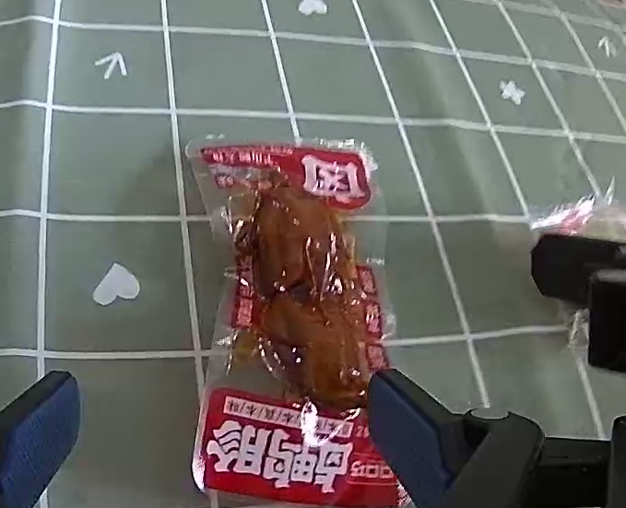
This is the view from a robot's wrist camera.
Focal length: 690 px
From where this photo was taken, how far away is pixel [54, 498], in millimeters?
About 172 millimeters.
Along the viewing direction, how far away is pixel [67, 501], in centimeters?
About 17.2 centimeters.
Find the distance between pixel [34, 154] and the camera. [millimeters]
About 229 millimeters.
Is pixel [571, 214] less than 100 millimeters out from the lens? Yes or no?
No.
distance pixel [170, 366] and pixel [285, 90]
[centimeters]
About 13.1 centimeters.
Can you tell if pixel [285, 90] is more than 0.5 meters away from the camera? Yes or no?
No.
